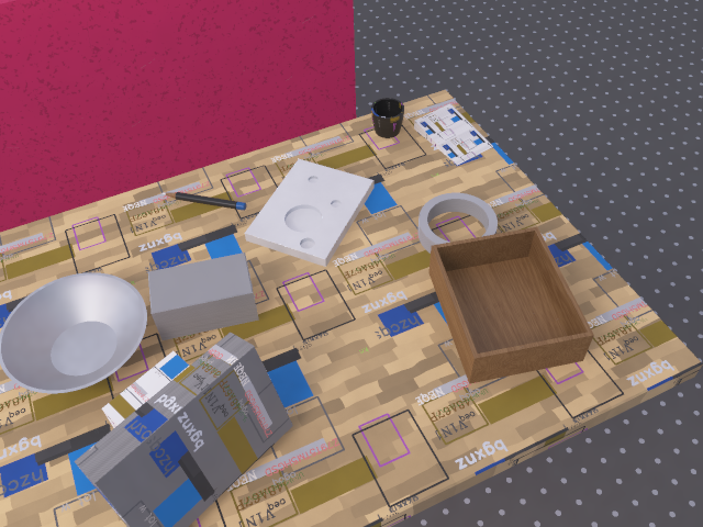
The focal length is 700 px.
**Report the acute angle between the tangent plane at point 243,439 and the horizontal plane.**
71 deg

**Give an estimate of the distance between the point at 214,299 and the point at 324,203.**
8.6 in

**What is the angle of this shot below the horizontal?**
50 deg

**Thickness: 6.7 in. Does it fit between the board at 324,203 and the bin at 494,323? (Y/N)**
N

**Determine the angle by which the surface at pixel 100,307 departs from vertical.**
50 deg

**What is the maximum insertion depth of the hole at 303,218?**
0.3 in

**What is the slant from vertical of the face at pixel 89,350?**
90 deg

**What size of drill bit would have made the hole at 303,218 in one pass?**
1.9 in

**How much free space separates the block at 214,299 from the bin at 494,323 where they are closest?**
8.3 in

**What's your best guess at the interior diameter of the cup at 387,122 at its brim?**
1.6 in

